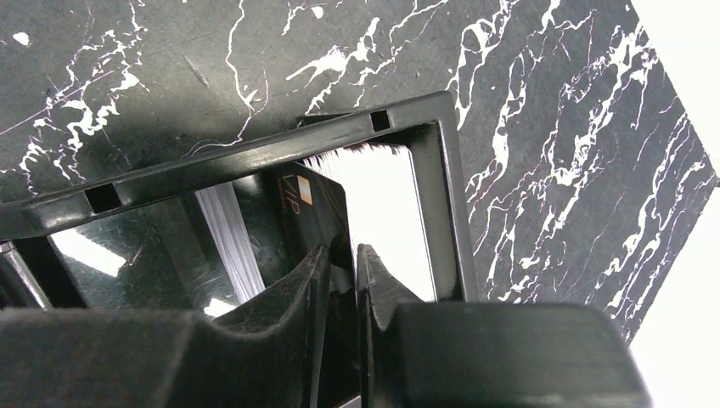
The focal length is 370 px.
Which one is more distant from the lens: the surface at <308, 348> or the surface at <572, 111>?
the surface at <572, 111>

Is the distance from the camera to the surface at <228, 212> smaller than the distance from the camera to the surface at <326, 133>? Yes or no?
no

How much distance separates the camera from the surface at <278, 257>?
8.1 inches

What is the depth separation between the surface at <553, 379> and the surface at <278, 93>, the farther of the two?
6.4 inches

